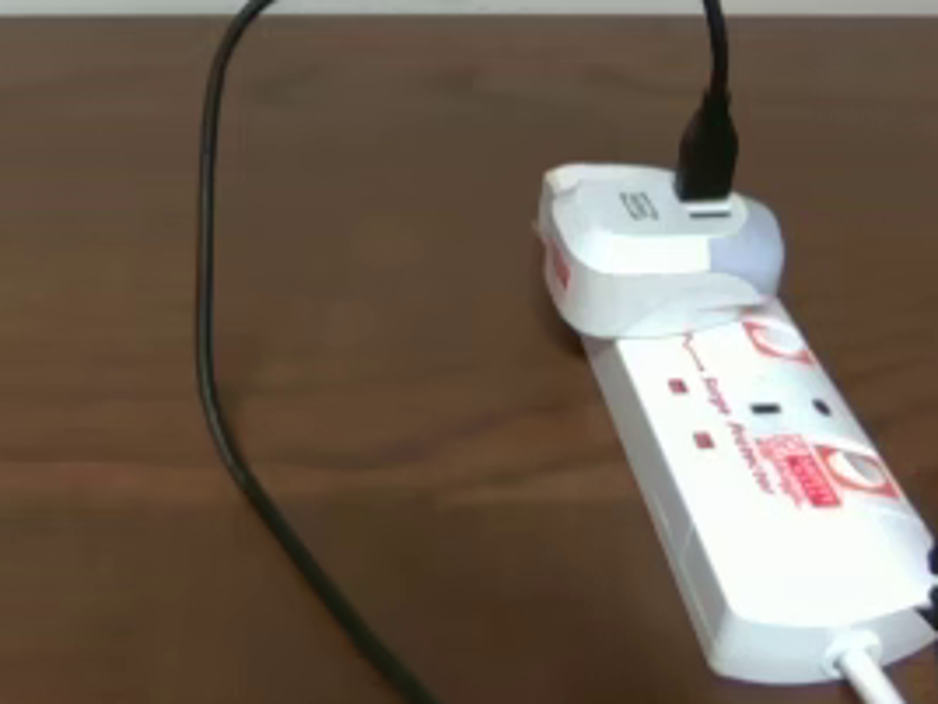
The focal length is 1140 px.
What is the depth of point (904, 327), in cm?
39.5
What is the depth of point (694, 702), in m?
0.27
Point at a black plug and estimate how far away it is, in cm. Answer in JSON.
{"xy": [705, 145], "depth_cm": 34.5}
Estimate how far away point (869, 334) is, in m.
0.39
